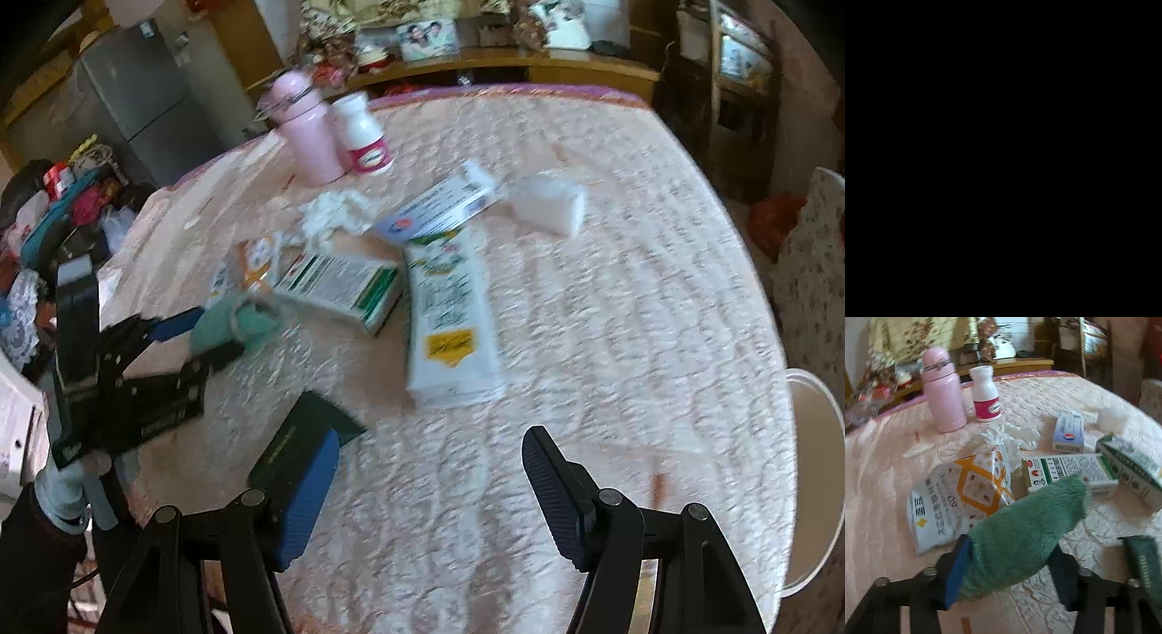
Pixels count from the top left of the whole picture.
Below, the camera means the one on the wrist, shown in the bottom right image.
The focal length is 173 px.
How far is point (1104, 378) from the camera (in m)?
1.07
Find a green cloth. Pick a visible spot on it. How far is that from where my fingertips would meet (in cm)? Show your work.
Where the fingertips would meet: pixel (1006, 543), depth ≈ 13.1 cm
Green cloth: pixel (1023, 528), depth ≈ 9.8 cm
Ahead = object depth - fingertip depth = 9.8 - 13.1 = -3.3 cm
Right of the fingertips ≈ 1.0 cm
Down from the fingertips ≈ -1.7 cm
Straight-line distance = √(ahead² + right² + down²) = √((-3.3)² + 1.0² + (-1.7)²) = 3.8 cm
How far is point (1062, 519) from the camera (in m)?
0.10
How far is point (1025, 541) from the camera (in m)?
0.10
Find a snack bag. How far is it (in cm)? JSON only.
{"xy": [959, 494], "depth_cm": 16.6}
